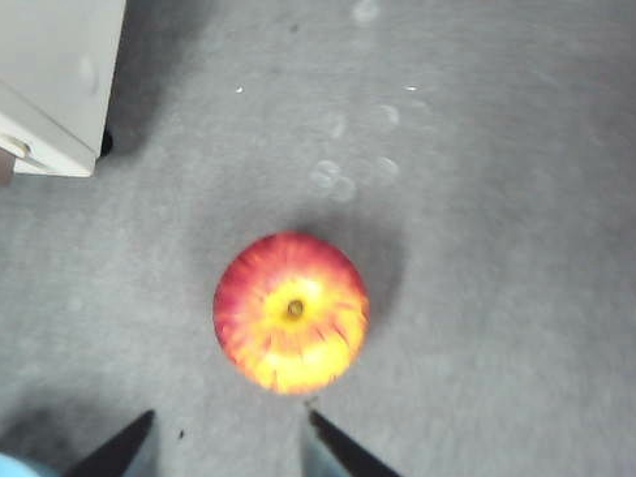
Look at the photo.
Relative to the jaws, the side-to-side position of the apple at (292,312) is 2.6 cm to the right.
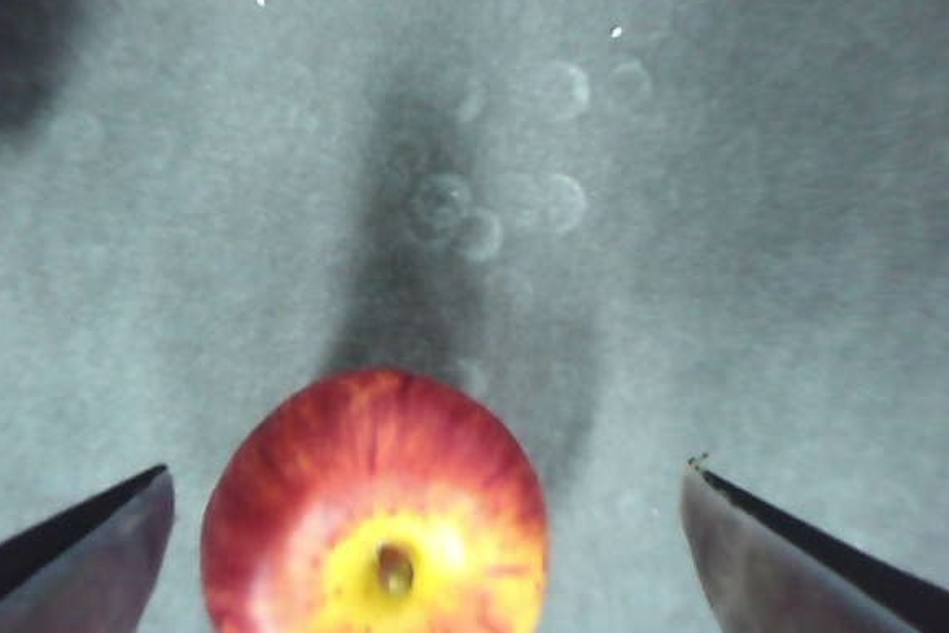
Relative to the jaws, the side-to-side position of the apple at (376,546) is 1.2 cm to the left.
